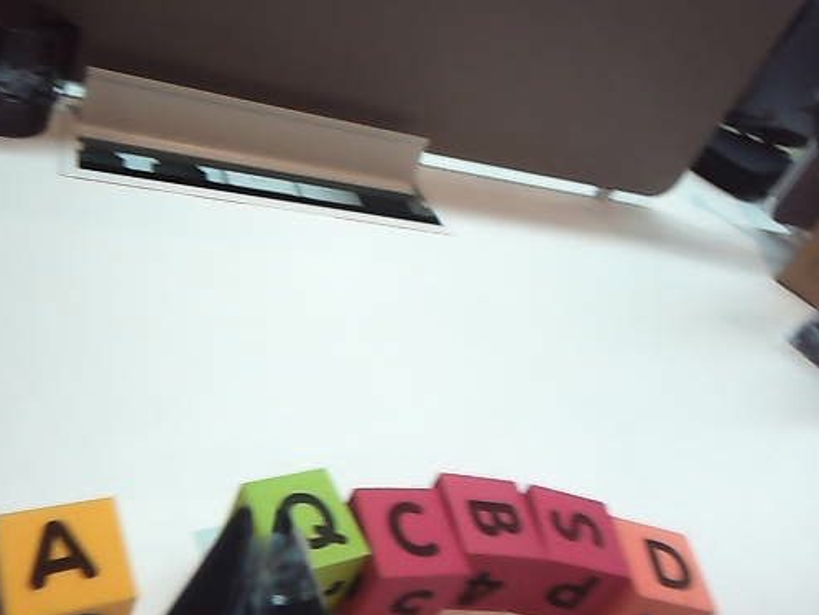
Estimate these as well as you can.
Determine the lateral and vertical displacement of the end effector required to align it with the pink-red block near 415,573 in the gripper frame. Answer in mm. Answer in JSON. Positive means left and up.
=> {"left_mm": -47, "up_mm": -234}
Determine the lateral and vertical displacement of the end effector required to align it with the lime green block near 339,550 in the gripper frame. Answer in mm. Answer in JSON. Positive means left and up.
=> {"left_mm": -11, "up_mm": -221}
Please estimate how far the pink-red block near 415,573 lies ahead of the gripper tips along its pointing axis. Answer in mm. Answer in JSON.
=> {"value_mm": 172}
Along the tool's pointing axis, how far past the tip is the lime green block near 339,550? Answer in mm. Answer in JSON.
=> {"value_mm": 174}
